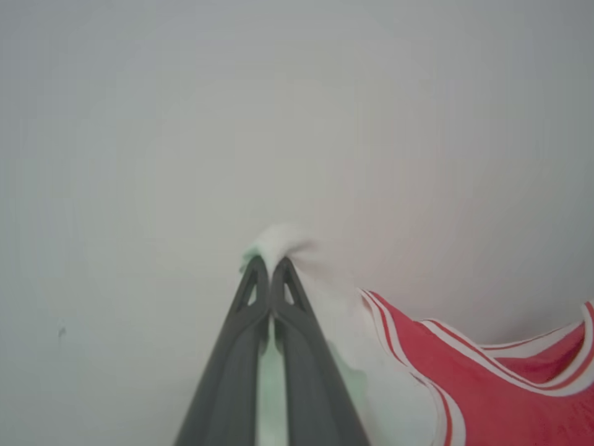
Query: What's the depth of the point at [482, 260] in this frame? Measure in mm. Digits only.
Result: 266
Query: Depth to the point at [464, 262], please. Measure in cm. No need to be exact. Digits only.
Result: 26
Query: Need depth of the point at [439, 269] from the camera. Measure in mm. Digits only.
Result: 256
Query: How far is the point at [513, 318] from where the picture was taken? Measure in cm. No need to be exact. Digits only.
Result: 28
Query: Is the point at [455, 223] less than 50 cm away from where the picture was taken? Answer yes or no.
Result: yes
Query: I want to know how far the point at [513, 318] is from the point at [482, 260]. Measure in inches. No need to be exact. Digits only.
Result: 3
